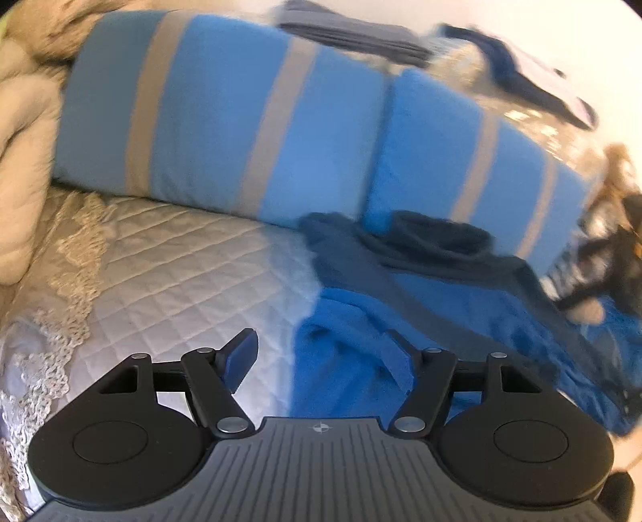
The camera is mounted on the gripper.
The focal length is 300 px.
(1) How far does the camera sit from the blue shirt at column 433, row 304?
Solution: 479 millimetres
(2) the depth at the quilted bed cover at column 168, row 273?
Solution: 389 millimetres
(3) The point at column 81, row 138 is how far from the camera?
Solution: 327 millimetres
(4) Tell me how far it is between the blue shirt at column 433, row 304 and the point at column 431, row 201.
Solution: 195 millimetres
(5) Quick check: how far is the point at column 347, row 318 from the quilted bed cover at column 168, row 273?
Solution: 257 millimetres
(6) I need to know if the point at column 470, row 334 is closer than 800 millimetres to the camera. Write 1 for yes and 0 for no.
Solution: 1
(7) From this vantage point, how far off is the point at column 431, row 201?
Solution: 525 millimetres
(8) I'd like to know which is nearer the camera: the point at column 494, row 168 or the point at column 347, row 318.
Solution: The point at column 347, row 318
